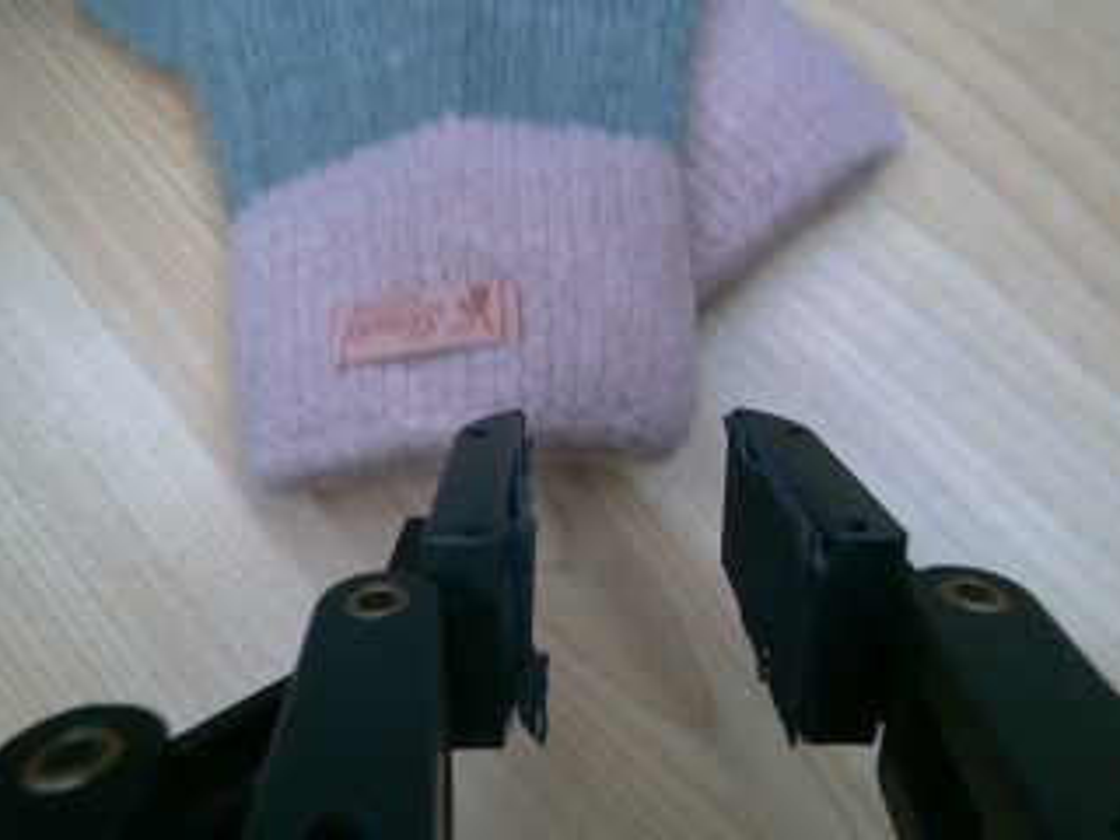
estimated width of the small orange label = 0.5 inches
the small orange label camera range = 5.2 inches
physical length of the small orange label = 1.3 inches
